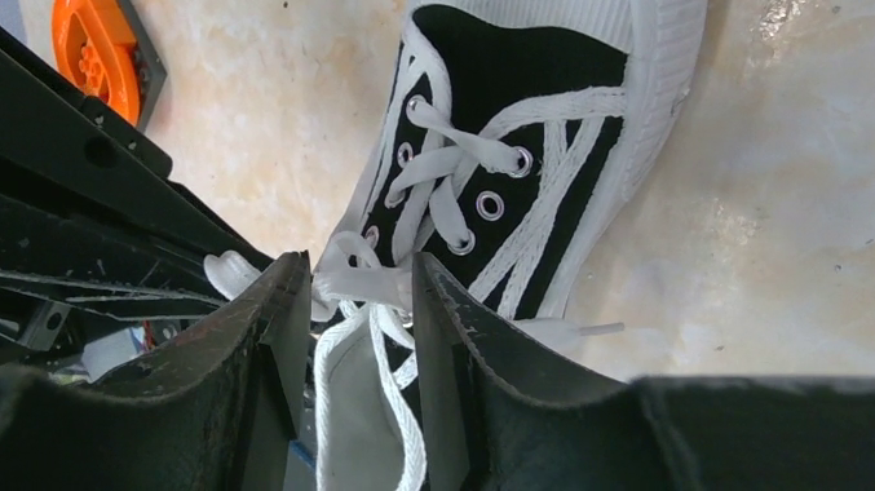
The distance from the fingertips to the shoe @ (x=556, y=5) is 8.4 centimeters.
